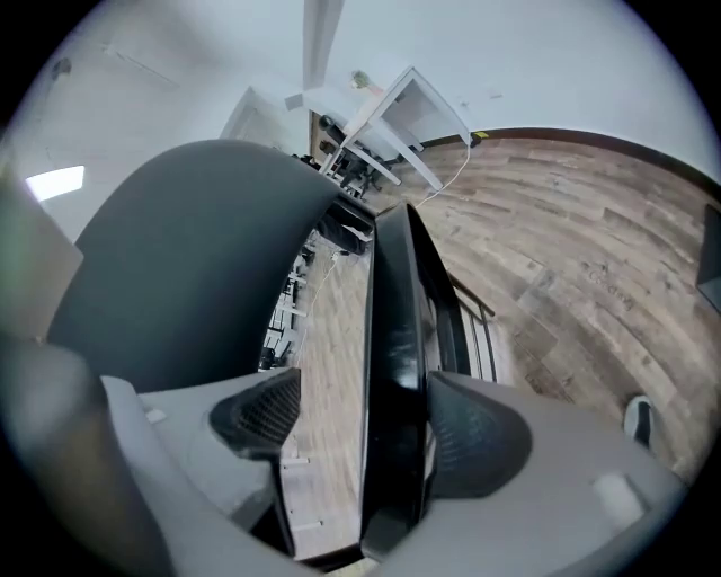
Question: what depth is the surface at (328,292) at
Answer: 7.9 ft

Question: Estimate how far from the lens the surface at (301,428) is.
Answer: 5.6 ft

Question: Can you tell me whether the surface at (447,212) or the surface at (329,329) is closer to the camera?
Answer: the surface at (447,212)

